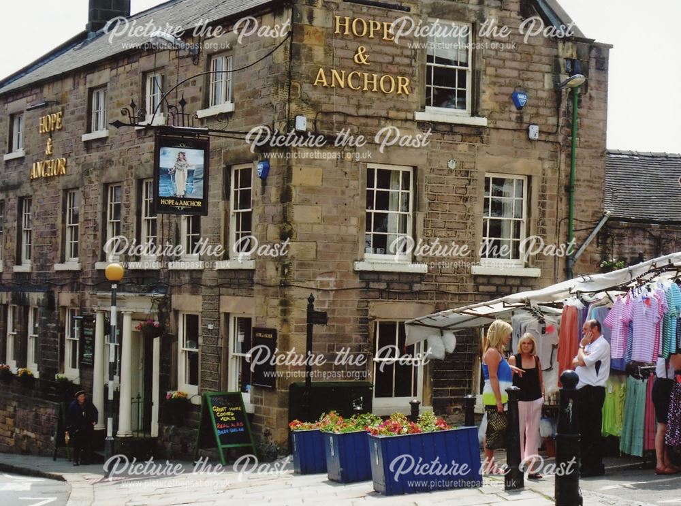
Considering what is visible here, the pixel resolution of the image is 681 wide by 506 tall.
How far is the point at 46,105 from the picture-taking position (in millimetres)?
26312

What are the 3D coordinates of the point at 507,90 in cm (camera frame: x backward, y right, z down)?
(-1948, 311, -304)

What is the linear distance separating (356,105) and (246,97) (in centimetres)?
211

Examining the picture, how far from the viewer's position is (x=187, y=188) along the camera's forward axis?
18062 millimetres

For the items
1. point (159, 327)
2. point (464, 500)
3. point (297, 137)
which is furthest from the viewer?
point (159, 327)

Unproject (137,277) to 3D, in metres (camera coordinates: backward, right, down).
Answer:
(-22.48, -4.36, 0.53)

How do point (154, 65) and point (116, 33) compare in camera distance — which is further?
point (116, 33)

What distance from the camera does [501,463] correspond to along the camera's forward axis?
1453 cm

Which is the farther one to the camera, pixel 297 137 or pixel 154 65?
pixel 154 65

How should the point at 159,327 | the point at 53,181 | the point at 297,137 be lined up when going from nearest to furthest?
1. the point at 297,137
2. the point at 159,327
3. the point at 53,181

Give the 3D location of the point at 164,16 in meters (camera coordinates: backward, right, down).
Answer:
(-25.94, -4.37, -5.87)

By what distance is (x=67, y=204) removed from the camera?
83.8 ft

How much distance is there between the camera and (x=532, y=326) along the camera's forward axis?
15.9 m

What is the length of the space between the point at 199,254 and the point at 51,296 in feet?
24.7

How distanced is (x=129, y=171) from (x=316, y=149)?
635cm

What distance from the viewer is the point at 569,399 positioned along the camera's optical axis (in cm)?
991

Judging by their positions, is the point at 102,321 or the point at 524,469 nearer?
the point at 524,469

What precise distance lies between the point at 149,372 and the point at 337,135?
25.8 feet

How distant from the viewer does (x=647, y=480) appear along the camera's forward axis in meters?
12.0

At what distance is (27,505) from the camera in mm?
14852

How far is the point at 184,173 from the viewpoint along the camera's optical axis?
58.9 ft

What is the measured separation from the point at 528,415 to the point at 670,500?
2.39 meters

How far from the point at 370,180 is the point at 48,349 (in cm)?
1187
